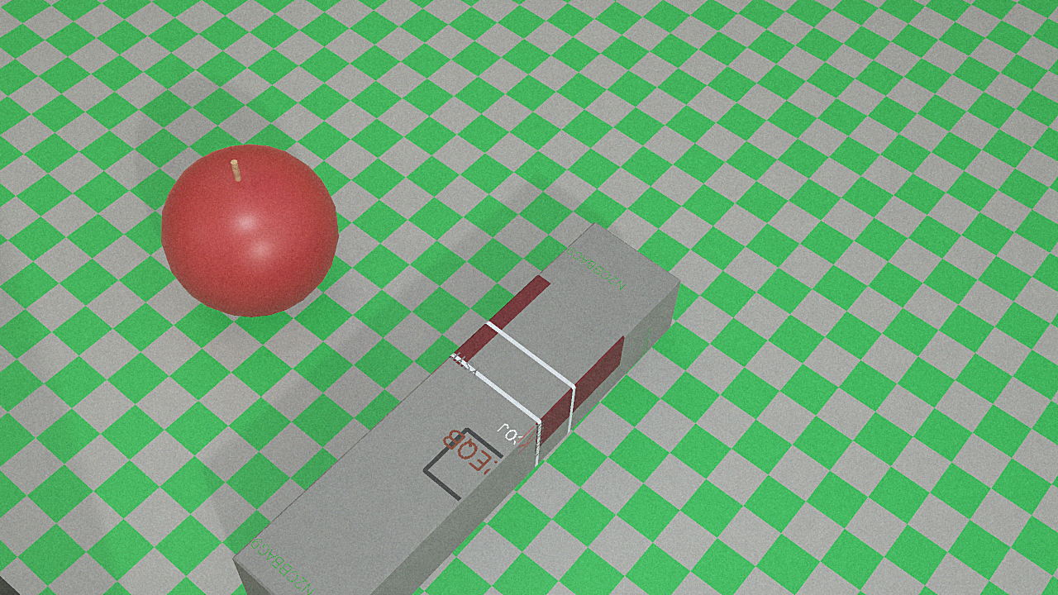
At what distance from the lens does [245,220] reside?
0.481 metres

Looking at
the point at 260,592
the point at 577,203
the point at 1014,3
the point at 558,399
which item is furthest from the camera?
the point at 1014,3

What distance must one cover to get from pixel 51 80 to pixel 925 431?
438 millimetres

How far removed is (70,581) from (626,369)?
232 mm

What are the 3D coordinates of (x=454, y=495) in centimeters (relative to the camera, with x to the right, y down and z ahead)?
(-2.7, 7.1, 44.6)

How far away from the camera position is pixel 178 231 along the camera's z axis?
0.487 m

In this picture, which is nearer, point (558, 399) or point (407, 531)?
point (407, 531)

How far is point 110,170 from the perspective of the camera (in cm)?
57.4

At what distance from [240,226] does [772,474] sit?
232 millimetres

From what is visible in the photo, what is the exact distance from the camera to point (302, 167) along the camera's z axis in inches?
19.90

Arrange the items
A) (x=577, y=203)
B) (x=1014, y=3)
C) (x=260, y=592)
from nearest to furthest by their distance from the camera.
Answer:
1. (x=260, y=592)
2. (x=577, y=203)
3. (x=1014, y=3)

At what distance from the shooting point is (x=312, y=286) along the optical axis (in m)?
0.509

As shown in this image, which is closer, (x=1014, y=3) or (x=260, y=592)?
(x=260, y=592)

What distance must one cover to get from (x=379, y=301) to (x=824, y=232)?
205 millimetres

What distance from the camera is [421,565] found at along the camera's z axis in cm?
45.0

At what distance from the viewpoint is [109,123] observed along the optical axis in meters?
0.590

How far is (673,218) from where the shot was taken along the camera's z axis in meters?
0.568

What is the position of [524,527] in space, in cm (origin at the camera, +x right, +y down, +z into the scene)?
(-0.2, 8.9, 47.9)

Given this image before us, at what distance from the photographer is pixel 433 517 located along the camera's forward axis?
0.440 m

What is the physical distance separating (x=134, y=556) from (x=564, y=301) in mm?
191

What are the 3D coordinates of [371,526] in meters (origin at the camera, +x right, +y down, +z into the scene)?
(-0.056, 0.081, 0.438)

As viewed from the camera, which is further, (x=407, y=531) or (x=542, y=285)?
(x=542, y=285)

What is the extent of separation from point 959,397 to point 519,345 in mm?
189
